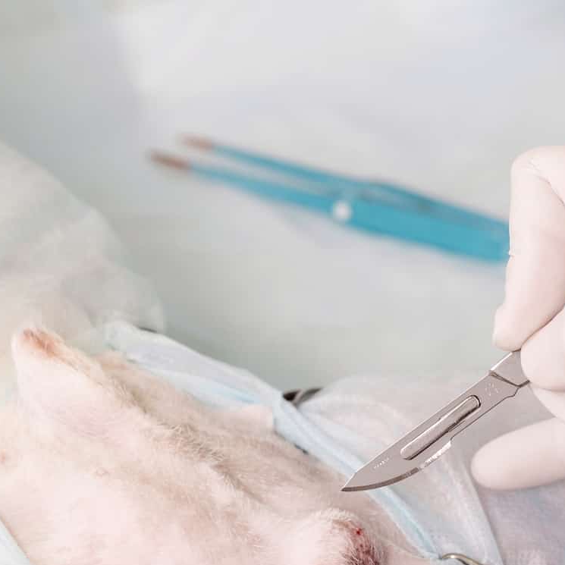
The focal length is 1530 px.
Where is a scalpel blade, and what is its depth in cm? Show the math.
Position in the image: (441, 428)
Edges: (347, 491), (521, 367)
Apparent size = sqrt((521 - 347)**2 + (491 - 367)**2) = 214 px
Real size ~ 5.3 cm
Depth = focal length * real size / apparent size = 1530 * 5.3 / 214 = 37.9 cm
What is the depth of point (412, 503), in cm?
42.7
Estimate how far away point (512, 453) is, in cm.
41.9
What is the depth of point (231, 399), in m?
0.453
